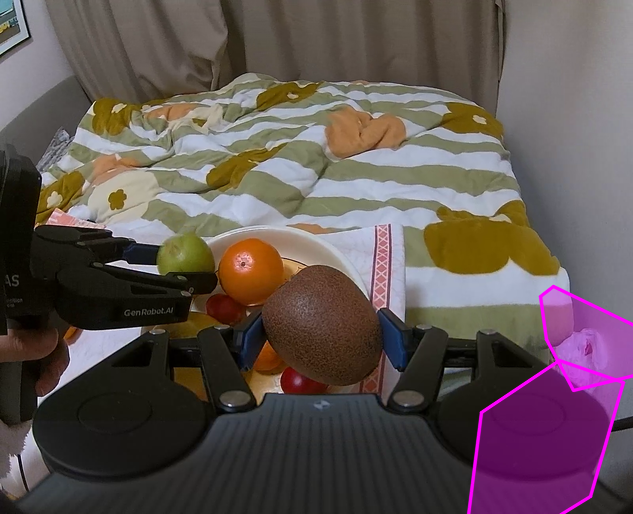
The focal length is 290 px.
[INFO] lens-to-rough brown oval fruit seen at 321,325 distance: 0.12 m
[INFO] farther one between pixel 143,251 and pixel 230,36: Pixel 230,36
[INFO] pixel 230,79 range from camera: 1.17 m
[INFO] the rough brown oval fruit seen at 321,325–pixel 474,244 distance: 0.36 m
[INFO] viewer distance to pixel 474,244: 0.39 m
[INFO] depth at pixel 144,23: 0.87 m
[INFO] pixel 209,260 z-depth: 0.23 m
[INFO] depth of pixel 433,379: 0.06 m
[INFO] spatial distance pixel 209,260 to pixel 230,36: 1.23 m
